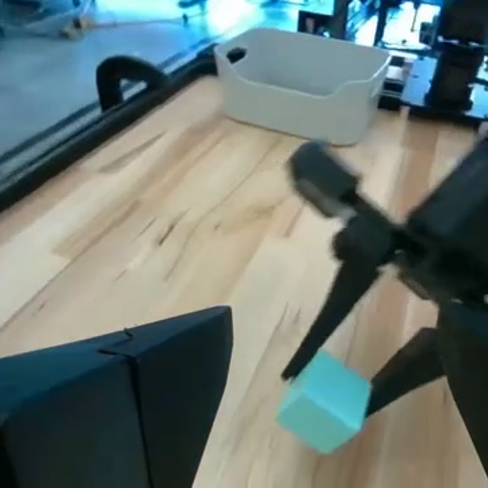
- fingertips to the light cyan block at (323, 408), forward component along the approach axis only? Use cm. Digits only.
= 6.9
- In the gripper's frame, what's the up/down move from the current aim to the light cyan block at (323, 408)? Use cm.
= down: 8.4
